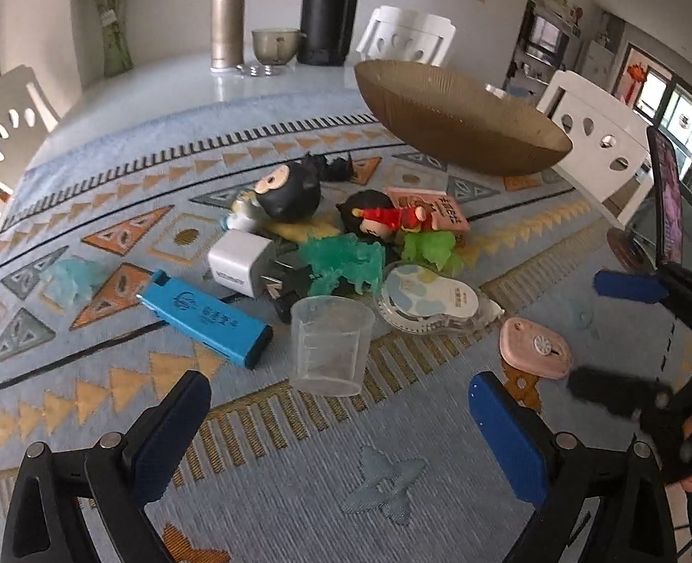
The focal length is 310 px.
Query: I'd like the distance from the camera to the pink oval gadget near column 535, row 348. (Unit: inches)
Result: Approximately 6.4 in.
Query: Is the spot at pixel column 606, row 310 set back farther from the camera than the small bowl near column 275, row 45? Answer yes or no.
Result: No.
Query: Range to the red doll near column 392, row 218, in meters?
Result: I'd say 0.183 m.
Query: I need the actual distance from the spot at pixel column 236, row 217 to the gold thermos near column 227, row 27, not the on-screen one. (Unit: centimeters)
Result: My estimate is 53.0 cm.
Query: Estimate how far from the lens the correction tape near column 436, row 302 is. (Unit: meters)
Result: Maybe 0.168 m.
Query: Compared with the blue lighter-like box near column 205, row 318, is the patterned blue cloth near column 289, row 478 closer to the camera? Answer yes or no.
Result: Yes.
